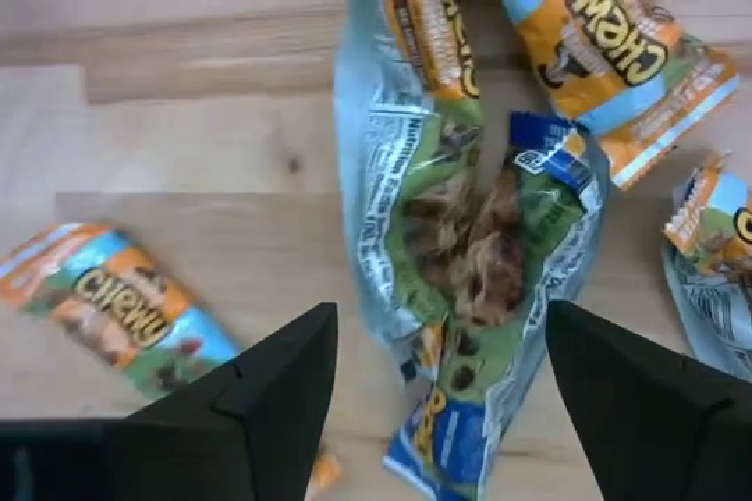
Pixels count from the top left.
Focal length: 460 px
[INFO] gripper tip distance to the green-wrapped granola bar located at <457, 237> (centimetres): 3.4
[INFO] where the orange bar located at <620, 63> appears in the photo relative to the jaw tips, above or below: above
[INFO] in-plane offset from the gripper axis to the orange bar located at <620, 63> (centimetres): 4.2 to the right, 6.0 up
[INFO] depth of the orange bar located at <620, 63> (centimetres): 11.2
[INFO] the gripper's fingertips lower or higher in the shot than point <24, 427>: higher
